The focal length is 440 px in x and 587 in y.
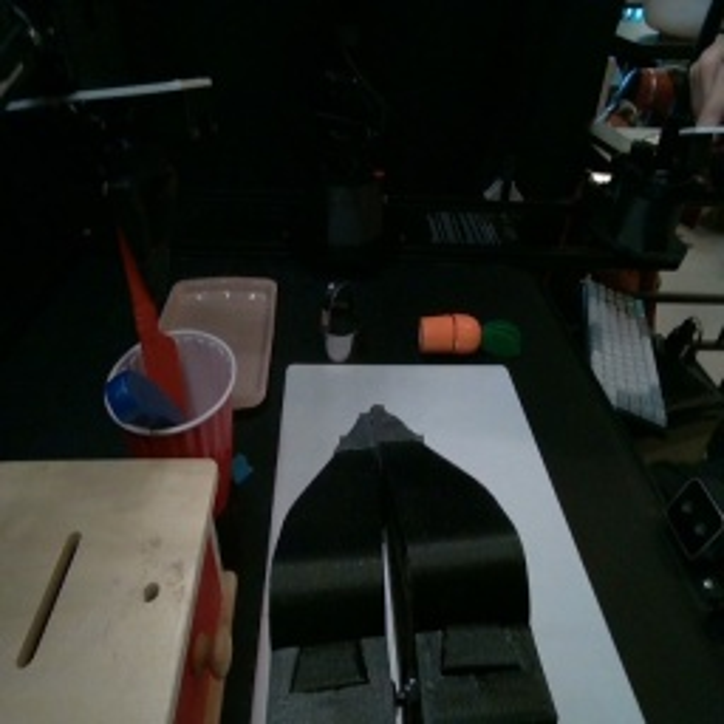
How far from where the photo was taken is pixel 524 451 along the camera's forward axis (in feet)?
1.540

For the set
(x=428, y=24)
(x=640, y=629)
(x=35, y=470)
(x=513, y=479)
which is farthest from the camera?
(x=428, y=24)

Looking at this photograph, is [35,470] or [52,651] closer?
[52,651]

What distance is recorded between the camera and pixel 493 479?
44.2 centimetres

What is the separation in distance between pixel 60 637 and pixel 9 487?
0.102m

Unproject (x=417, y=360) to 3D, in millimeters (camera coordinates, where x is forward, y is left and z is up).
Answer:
(570, -69, 3)

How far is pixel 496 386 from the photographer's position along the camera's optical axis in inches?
21.26

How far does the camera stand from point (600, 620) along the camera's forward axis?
35.0 cm

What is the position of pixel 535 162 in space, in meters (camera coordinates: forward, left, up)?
(0.821, -0.325, 0.285)

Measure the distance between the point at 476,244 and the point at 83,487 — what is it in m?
0.660

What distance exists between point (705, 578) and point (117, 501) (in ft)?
1.536

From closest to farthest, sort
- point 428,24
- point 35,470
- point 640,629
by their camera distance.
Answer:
point 35,470
point 640,629
point 428,24

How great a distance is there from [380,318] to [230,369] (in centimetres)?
30.7

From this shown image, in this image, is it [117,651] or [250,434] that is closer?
[117,651]

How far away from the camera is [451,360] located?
0.569 metres

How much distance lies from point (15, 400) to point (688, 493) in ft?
2.333

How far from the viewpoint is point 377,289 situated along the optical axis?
2.268 ft

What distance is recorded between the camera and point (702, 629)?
35.2cm

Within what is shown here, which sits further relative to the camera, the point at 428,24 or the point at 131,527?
the point at 428,24

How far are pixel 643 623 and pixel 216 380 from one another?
15.40 inches

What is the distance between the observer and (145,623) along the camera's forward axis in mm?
214

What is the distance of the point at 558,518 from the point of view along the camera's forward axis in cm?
41.3

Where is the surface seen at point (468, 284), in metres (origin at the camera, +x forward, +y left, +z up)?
(0.710, -0.169, 0.097)
